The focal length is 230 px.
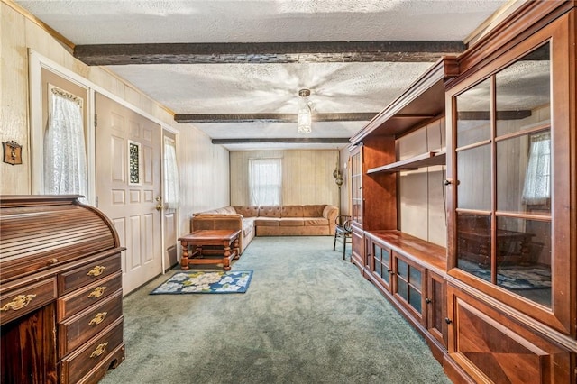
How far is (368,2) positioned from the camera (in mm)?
1578

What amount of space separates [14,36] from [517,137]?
321 cm

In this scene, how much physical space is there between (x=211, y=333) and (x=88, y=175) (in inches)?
74.1

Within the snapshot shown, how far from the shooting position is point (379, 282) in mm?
2785

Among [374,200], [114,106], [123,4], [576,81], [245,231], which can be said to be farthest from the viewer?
[245,231]

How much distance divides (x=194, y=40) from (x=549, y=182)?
8.29ft

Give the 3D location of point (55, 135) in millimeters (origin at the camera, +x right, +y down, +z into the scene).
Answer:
(-1892, -458, 1877)

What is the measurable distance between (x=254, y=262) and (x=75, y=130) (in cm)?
297

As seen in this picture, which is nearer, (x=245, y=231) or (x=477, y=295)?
(x=477, y=295)

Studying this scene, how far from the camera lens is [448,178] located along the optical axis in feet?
4.99

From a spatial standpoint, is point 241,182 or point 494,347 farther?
point 241,182

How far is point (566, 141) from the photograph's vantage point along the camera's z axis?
0.88 meters

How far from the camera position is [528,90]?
3.52 ft

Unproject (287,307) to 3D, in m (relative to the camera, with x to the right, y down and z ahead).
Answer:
(-0.01, 1.23, 2.45)

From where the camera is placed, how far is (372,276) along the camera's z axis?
2.99m

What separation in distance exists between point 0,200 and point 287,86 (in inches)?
103

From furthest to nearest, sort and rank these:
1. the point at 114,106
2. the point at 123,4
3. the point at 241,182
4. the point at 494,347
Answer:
the point at 241,182, the point at 114,106, the point at 123,4, the point at 494,347

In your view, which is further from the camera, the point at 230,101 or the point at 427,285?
the point at 230,101

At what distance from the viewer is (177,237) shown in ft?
12.9

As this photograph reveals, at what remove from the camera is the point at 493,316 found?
1.22 meters

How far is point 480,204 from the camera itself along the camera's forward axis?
135 centimetres

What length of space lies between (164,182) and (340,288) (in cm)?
294

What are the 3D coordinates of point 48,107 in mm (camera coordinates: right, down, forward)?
(-1908, -670, 1836)
